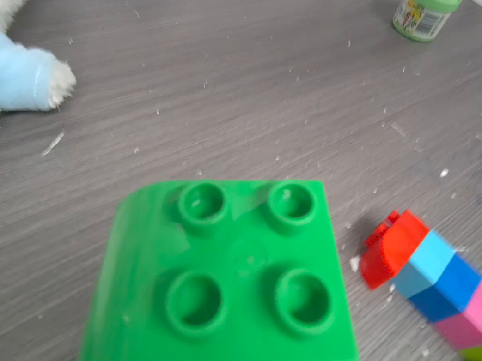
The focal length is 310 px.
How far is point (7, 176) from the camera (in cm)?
21.5
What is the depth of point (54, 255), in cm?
19.1
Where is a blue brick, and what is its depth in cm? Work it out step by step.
Position in the image: (422, 271)
Edge pixels: (403, 295), (444, 241)
Size in the image = √((444 − 403)² + (295 − 241)²) = 68 px
Physical size ≈ 4.3 cm
Distance = focal length × physical size / size in the image = 310 × 4.3 / 68 = 19.6 cm
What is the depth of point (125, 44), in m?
0.318
